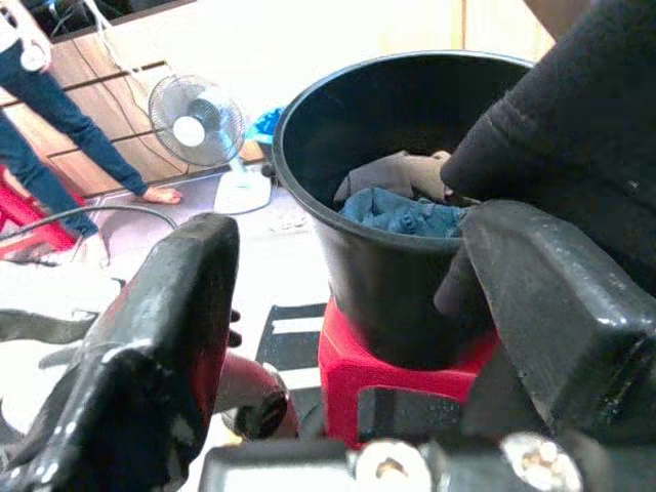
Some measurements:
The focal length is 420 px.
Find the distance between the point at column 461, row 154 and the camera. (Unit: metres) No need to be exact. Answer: 0.11 metres
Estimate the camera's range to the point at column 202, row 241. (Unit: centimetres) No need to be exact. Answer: 7 centimetres
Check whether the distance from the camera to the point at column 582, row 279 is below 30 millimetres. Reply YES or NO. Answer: NO
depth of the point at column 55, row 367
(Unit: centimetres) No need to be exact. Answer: 28 centimetres
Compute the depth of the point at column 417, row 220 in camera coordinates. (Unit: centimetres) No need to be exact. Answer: 46 centimetres
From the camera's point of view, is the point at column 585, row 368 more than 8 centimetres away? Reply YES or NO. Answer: NO
